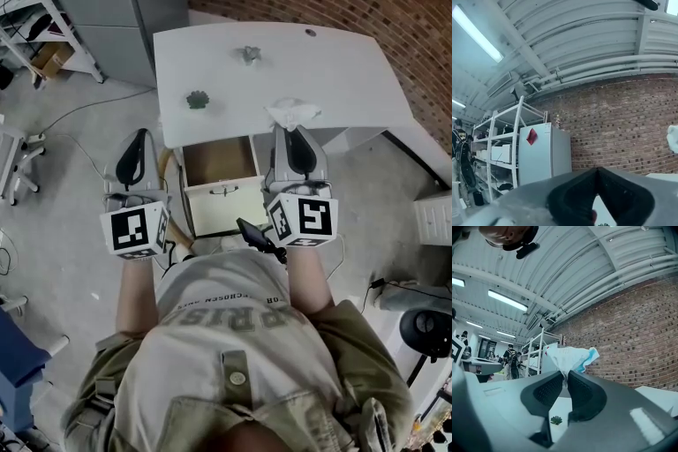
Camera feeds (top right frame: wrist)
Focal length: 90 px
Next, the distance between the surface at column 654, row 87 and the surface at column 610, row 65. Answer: 89.1 centimetres
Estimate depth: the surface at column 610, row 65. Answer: 132.6 centimetres
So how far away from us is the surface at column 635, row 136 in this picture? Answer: 93.8 centimetres
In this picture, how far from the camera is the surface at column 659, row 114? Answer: 84.5 centimetres
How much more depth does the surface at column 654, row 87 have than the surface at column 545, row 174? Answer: 21.3 centimetres
